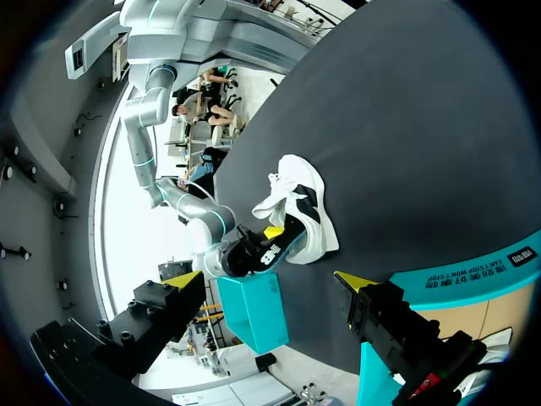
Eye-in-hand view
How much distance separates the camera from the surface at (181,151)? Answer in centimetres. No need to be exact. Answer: I'd estimate 322 centimetres.
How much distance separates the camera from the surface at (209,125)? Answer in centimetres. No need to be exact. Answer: I'd estimate 328 centimetres.
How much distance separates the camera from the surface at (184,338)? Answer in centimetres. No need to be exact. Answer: I'd estimate 237 centimetres.
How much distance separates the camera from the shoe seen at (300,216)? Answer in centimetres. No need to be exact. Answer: I'd estimate 38 centimetres.
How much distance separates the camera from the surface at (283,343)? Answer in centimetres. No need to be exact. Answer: I'd estimate 53 centimetres.
